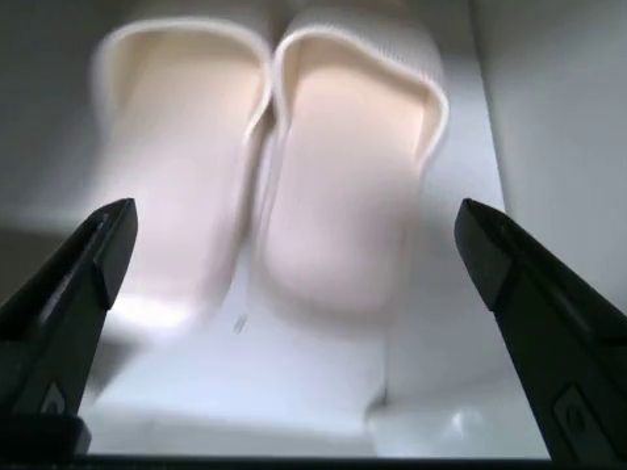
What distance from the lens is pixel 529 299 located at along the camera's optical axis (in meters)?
0.097

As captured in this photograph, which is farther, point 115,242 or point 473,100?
point 473,100

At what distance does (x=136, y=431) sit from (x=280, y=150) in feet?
1.429

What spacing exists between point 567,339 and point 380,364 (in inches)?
13.60

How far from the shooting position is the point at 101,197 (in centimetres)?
20.6

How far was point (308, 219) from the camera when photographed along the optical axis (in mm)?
211

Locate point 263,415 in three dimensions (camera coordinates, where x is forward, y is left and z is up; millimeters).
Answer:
(391, 46, -165)

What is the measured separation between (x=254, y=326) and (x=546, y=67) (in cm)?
31.2

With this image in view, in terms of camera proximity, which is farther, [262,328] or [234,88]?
[262,328]

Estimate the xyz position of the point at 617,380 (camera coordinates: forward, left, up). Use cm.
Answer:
(7.4, -4.8, -2.3)

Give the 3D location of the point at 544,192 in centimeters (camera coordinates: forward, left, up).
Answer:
(20.6, -10.5, 2.0)

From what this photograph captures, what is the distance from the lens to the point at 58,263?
0.088 m

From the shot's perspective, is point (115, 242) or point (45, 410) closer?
point (45, 410)

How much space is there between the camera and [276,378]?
1.323 ft

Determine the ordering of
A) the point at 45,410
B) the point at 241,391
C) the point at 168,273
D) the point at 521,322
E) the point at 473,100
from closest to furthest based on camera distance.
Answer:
the point at 45,410 → the point at 521,322 → the point at 168,273 → the point at 473,100 → the point at 241,391

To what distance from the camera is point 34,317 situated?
0.077 meters

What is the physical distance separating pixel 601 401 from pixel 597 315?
0.016 meters

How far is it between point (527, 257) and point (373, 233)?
11.5 cm

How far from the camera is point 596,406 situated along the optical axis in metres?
0.077

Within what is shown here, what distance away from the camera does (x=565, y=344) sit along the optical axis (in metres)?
0.085

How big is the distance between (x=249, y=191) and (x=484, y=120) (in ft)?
0.508

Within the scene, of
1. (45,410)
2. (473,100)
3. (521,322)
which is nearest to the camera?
(45,410)

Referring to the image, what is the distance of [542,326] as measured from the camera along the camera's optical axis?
9.2 centimetres
